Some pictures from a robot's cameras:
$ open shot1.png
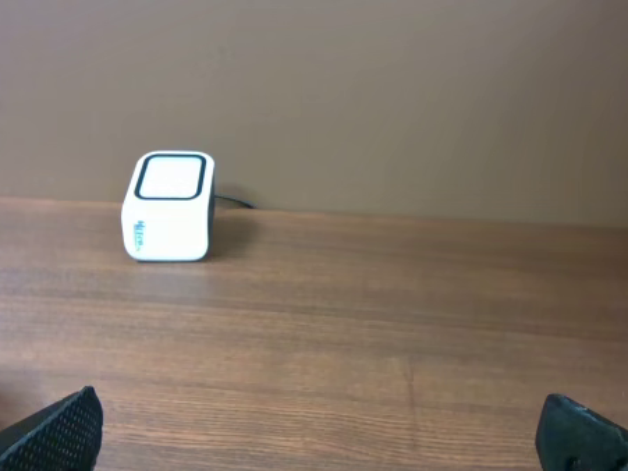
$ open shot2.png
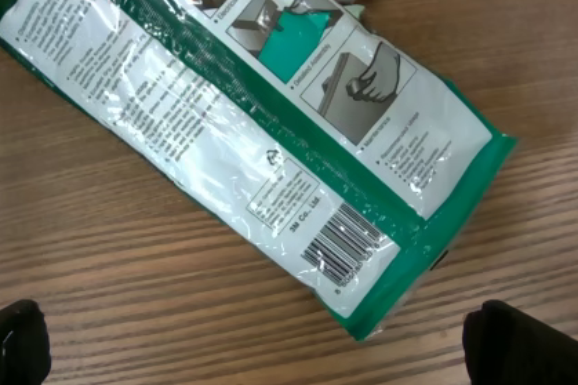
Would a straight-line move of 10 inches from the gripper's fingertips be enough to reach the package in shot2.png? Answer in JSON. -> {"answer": true}
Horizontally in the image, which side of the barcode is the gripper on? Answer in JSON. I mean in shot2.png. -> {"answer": "left"}
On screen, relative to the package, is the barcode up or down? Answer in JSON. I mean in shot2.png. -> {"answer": "down"}
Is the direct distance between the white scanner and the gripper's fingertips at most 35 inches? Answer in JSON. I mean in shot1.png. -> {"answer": true}
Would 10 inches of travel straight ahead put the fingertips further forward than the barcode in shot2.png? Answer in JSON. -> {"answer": true}
